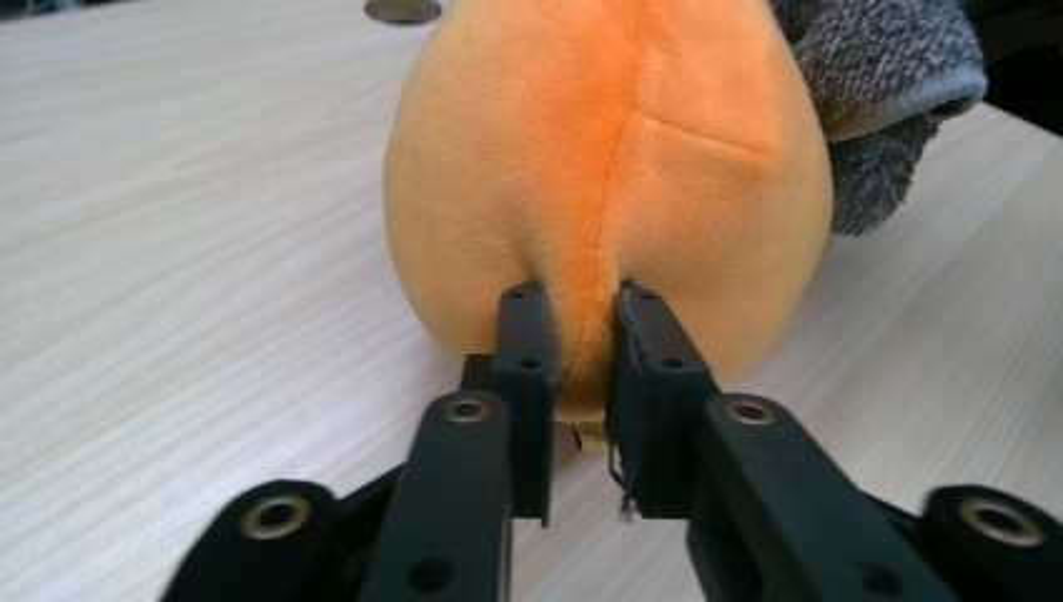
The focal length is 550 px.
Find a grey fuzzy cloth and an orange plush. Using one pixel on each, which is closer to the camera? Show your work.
Grey fuzzy cloth: pixel (888, 53), depth ≈ 12.2 cm
Orange plush: pixel (607, 149), depth ≈ 10.0 cm
Compare the depths: 10.0 < 12.2
Answer: orange plush
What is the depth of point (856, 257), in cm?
24.2
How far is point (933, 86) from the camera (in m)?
0.115
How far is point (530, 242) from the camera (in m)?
0.100
